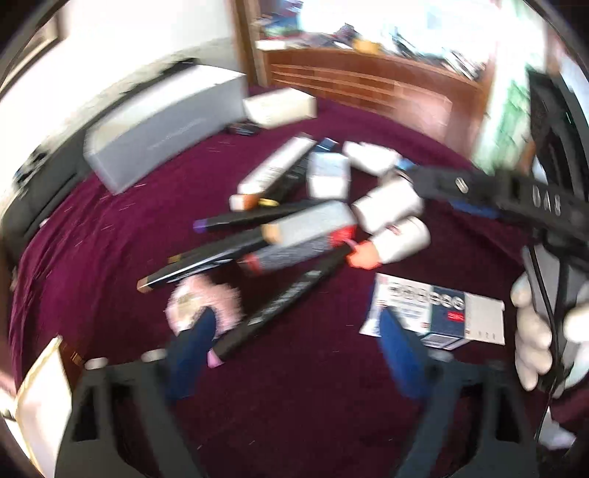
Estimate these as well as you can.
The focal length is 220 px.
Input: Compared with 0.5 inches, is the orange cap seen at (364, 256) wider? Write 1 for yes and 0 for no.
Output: 1
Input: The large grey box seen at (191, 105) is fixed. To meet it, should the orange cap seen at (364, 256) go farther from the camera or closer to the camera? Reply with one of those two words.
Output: Farther.
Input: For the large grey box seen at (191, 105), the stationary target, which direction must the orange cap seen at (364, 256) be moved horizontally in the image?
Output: Left.
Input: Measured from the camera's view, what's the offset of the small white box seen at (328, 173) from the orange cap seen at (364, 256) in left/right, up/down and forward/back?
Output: 0.9 inches to the left, 3.1 inches up and 1.3 inches forward.
